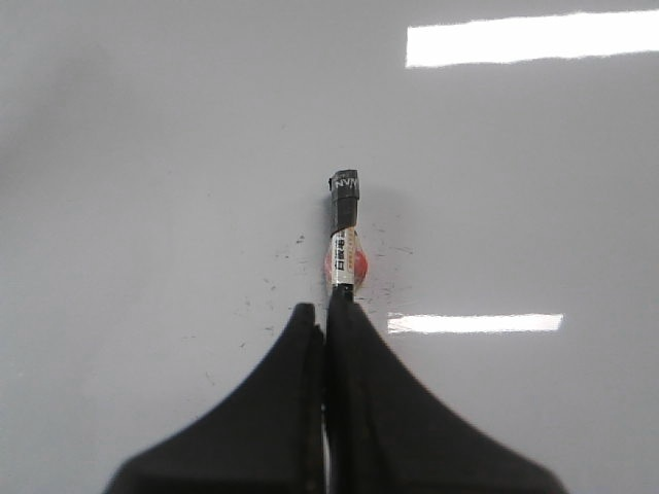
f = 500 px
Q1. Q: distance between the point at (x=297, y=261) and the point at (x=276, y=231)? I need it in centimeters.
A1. 2.8

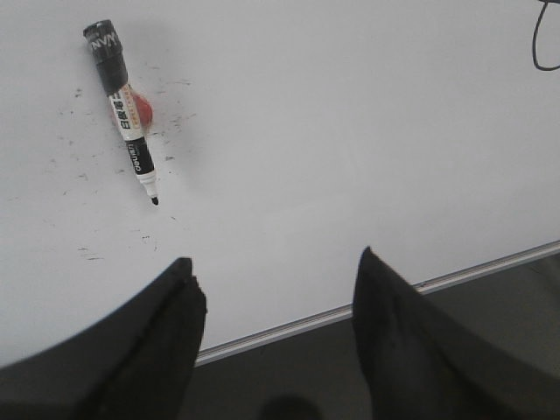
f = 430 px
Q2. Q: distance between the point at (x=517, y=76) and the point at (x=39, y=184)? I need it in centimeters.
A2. 41.7

